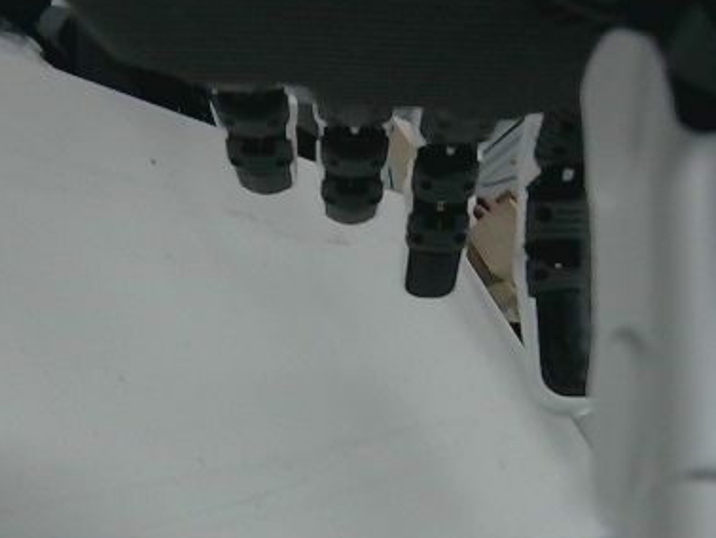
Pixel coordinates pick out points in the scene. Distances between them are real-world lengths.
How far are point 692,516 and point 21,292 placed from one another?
1.727 ft

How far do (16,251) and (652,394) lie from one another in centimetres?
54.5

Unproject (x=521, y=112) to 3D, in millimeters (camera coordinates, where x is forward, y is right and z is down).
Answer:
(100, 18, -18)

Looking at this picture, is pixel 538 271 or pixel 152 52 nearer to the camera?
pixel 152 52

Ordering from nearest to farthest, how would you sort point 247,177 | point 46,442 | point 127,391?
point 247,177
point 46,442
point 127,391

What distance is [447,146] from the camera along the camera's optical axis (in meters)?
0.185

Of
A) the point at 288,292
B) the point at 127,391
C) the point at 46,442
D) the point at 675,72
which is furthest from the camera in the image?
the point at 288,292

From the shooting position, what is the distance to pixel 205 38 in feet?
0.300

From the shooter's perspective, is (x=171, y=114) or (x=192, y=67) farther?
(x=171, y=114)

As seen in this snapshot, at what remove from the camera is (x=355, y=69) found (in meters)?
0.093

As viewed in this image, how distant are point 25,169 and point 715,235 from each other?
0.616 meters

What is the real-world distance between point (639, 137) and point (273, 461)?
585 millimetres

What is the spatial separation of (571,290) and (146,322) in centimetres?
45.0

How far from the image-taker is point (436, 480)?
830mm

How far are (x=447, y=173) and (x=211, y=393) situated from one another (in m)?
0.469

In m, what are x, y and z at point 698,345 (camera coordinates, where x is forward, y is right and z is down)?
(0.071, 0.028, 0.006)

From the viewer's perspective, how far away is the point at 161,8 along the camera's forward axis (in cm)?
8.9

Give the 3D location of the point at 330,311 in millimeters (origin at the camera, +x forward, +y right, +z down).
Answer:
(880, -28, 43)

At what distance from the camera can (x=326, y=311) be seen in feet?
2.873

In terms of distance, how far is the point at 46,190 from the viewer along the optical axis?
630 millimetres

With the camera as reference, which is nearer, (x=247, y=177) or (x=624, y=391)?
(x=624, y=391)

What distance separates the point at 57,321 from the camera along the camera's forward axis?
1.802 feet

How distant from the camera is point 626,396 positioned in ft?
0.253
